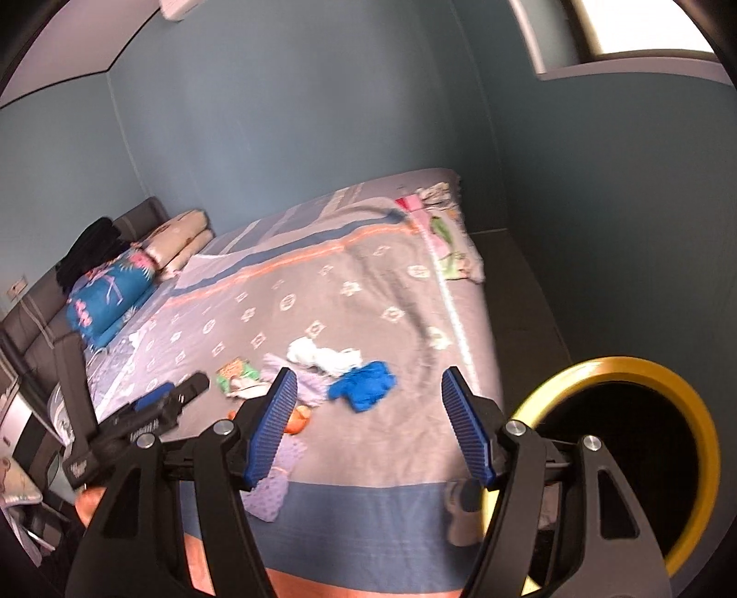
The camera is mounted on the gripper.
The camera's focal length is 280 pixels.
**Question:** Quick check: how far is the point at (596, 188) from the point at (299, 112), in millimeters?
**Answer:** Approx. 1589 millimeters.

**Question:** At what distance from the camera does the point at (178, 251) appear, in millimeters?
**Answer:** Approx. 1600 millimeters.

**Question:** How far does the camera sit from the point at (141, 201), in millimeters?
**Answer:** Approx. 1849 millimeters.

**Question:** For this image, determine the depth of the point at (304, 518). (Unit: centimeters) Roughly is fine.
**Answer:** Approx. 26 centimeters.

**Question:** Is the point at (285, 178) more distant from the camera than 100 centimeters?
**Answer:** Yes.

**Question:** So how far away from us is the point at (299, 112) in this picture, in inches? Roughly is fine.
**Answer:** Approx. 55 inches.

